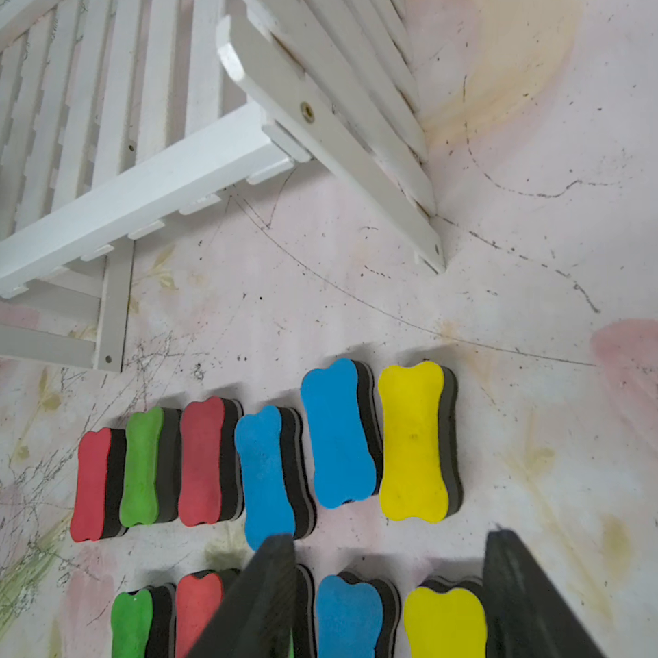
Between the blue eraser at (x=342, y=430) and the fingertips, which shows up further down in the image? the fingertips
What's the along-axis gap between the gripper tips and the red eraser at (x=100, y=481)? 17.5 centimeters
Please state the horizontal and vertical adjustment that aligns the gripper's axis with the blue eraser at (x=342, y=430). 2.4 centimeters left and 8.6 centimeters down
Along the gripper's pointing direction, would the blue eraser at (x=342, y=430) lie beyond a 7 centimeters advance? yes
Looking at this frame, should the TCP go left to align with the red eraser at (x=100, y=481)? yes
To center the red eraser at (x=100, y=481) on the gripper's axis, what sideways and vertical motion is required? 20.5 centimeters left and 17.2 centimeters down
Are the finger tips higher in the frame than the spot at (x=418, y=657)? yes
